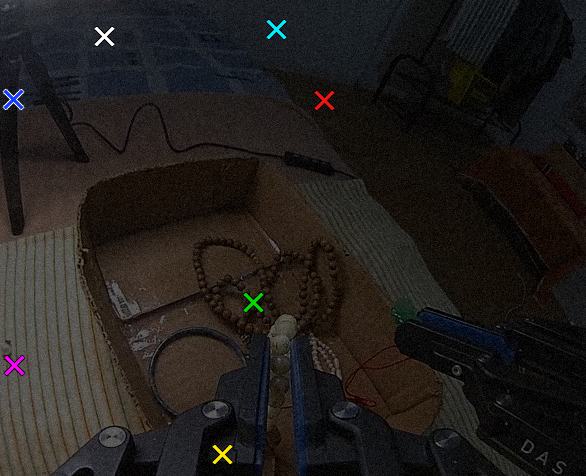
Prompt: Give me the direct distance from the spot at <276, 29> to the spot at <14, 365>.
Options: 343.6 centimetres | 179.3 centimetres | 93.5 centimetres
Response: 179.3 centimetres

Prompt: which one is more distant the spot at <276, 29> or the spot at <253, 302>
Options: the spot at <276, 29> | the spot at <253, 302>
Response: the spot at <276, 29>

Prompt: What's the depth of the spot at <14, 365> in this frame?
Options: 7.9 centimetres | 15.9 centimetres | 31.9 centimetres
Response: 15.9 centimetres

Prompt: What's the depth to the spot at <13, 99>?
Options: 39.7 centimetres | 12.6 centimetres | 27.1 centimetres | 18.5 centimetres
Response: 18.5 centimetres

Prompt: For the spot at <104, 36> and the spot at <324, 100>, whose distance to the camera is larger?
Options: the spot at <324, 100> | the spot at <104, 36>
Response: the spot at <324, 100>

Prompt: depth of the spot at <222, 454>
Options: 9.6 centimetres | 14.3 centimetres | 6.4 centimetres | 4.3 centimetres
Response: 6.4 centimetres

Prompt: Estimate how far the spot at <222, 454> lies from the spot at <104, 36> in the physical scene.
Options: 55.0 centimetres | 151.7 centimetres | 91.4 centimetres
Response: 91.4 centimetres

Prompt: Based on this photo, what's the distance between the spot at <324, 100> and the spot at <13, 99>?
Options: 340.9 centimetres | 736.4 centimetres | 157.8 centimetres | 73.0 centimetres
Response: 157.8 centimetres

